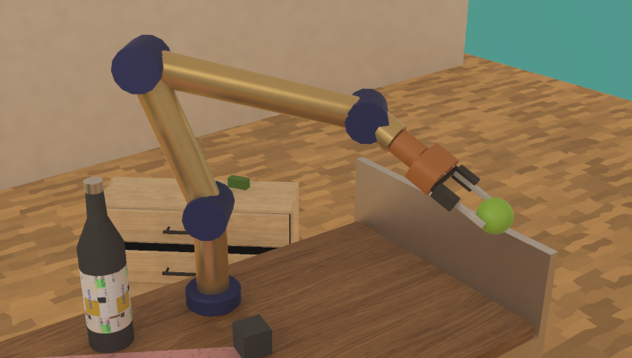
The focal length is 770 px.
- Does the camera see pixel 235,293 at a greater distance than pixel 454,121? Answer yes or no.
- no
- Which one's nearer, the bottle @ 103,276 or pixel 118,196?
- the bottle @ 103,276
- Straight-line distance, the block @ 252,337 to the bottle @ 103,276?
- 0.9 ft
- Judging from the image, how far is pixel 209,247 from pixel 454,121?
- 11.8 ft
- How far is pixel 118,196 from pixel 438,354?
- 4.4 ft
- From this vantage point, how far off is the block @ 252,337?
- 4.2 ft
- From this vantage point, how far off is pixel 438,354?
- 4.3 ft
- How far away does pixel 209,247 sit from the point where this was shot?
- 4.5 ft
